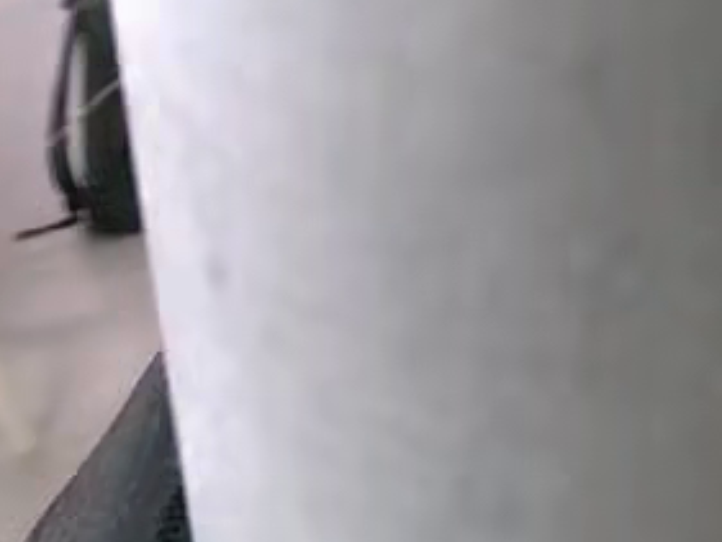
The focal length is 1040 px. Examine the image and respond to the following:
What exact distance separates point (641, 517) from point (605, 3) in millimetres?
26

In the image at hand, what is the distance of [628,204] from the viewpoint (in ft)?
0.146

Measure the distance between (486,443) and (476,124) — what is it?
1.6cm

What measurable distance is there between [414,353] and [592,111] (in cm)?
1.4

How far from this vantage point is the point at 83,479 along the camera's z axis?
0.075m

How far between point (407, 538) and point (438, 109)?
0.022 meters

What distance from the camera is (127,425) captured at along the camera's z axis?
0.078 meters

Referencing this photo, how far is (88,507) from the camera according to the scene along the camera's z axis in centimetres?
7.1

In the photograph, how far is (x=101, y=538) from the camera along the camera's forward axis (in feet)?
0.223

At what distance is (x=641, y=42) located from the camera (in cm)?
4.1

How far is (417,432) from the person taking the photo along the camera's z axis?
0.051m

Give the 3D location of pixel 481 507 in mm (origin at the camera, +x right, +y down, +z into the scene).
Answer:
(6, 12, 52)

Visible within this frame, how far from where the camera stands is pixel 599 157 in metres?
0.044

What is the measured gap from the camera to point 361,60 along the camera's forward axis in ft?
0.145

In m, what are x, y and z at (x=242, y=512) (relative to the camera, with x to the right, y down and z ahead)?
(-0.006, 0.013, 0.057)

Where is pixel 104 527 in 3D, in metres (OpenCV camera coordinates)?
(-0.016, 0.016, 0.069)

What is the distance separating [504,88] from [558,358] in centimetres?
1.3
